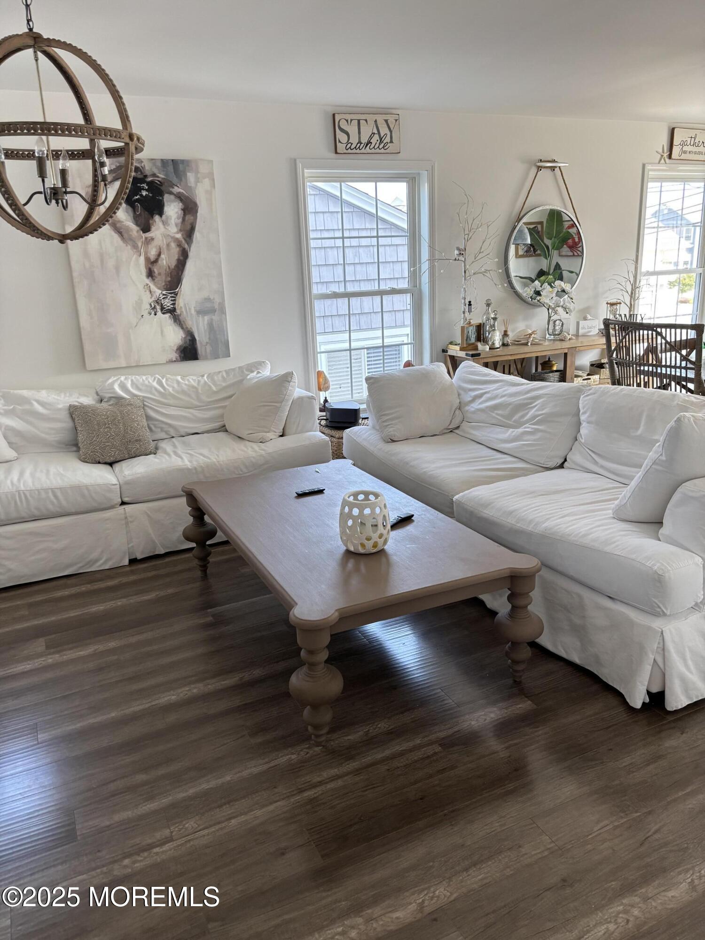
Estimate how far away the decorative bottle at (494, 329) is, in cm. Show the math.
Edge pixels: (494, 310), (494, 348)
Physical size ≈ 28.7 cm
Apparent size = 348 - 310 = 38 px
Focal length ≈ 710 px
Distance from the camera = focal length × physical size / apparent size = 710 × 28.7 / 38 = 536.2 cm
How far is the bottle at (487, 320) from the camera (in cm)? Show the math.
Edge pixels: (487, 298), (488, 343)
Physical size ≈ 33.7 cm
Apparent size = √((488 - 487)² + (343 - 298)²) = 45 px
Distance from the camera = focal length × physical size / apparent size = 710 × 33.7 / 45 = 531.7 cm
